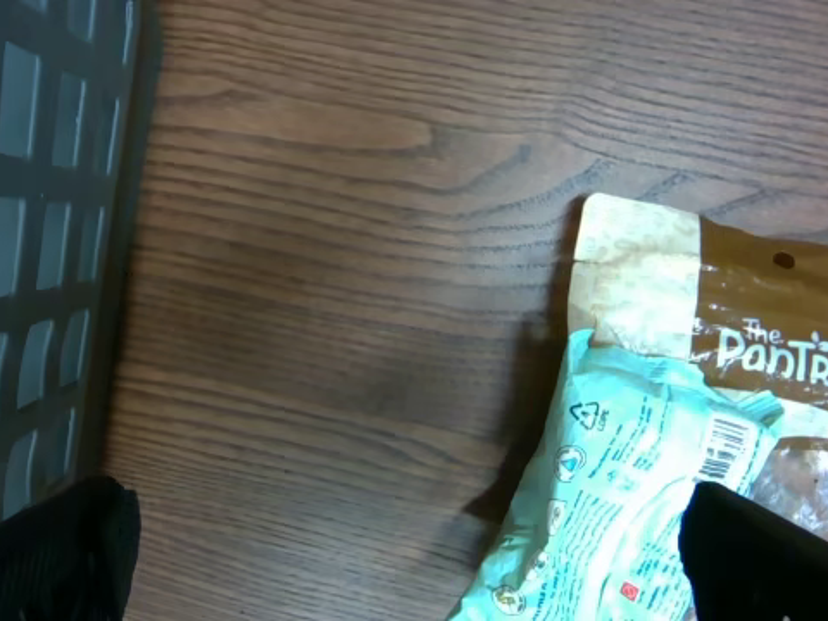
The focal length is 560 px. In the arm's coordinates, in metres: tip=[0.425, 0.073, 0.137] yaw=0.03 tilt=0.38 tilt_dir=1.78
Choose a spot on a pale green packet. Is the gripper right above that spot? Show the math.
Pale green packet: pixel (646, 437)
Where the gripper would land: (417, 362)
Error right in the image ≈ 0.076 m
Error up in the image ≈ -0.013 m
Image right, in the arm's axes = (cos(yaw), sin(yaw)) = (cos(0.03), sin(0.03)) = (1.000, 0.030)
Image up, in the arm's axes = (-sin(yaw), cos(yaw)) = (-0.030, 1.000)
Move = error right × image right + error up × image up = 0.076 × (1.000, 0.030) + (-0.013) × (-0.030, 1.000) = (0.076, -0.011) m
New position = tip + move = (0.425, 0.073) + (0.076, -0.011) = (0.501, 0.062) m
Distance to move = √(0.076² + (-0.011)²) = 0.077 m
Lined up (within 0.02 m)? 0.077 ≥ 0.02, so no
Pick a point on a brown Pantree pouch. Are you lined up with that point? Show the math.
Brown Pantree pouch: pixel (802, 319)
Where the gripper would land: (417, 362)
Error right in the image ≈ 0.137 m
Error up in the image ≈ 0.024 m
Image right, in the arm's axes = (cos(yaw), sin(yaw)) = (cos(0.03), sin(0.03)) = (1.000, 0.030)
Image up, in the arm's axes = (-sin(yaw), cos(yaw)) = (-0.030, 1.000)
Move = error right × image right + error up × image up = 0.137 × (1.000, 0.030) + 0.024 × (-0.030, 1.000) = (0.136, 0.028) m
New position = tip + move = (0.425, 0.073) + (0.136, 0.028) = (0.561, 0.101) m
Distance to move = √(0.136² + 0.028²) = 0.139 m
Lined up (within 0.02 m)? 0.139 ≥ 0.02, so no
